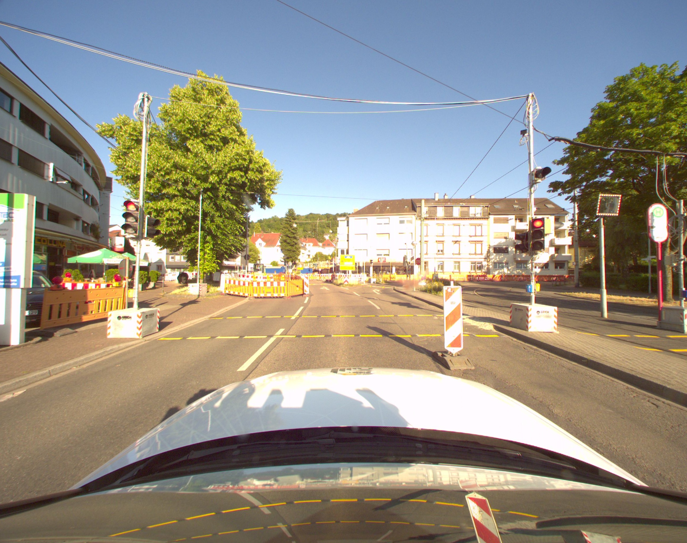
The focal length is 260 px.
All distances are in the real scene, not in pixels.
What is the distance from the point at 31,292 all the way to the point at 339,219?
155ft

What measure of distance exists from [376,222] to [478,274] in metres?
20.8

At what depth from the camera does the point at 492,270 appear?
46688 millimetres

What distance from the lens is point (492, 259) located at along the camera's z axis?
46717 mm

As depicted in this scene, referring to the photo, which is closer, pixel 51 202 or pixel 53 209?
pixel 51 202

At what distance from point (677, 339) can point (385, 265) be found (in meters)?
42.6

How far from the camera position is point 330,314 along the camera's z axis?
9.30 m

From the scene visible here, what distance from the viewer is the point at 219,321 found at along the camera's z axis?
8.35m

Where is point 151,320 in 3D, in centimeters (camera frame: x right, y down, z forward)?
(-500, 125, 652)

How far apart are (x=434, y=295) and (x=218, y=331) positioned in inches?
479

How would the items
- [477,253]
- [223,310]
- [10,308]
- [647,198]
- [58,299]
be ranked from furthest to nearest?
1. [477,253]
2. [647,198]
3. [223,310]
4. [58,299]
5. [10,308]

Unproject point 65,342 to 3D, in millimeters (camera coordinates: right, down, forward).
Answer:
(-6029, 1526, 5488)

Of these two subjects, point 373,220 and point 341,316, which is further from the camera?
point 373,220

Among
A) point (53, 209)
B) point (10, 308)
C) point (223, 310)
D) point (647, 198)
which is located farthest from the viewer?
point (53, 209)

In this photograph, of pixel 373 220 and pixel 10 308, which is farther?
pixel 373 220

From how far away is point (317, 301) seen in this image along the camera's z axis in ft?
43.3

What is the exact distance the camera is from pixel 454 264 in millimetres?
47252

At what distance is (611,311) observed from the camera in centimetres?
1099

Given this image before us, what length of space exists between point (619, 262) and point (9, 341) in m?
37.4

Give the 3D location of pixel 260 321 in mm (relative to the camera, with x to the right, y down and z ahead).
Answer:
(-2764, 1594, 8061)

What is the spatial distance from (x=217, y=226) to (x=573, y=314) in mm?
18861

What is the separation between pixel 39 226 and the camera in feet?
18.1

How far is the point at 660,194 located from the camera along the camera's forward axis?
12.0 m
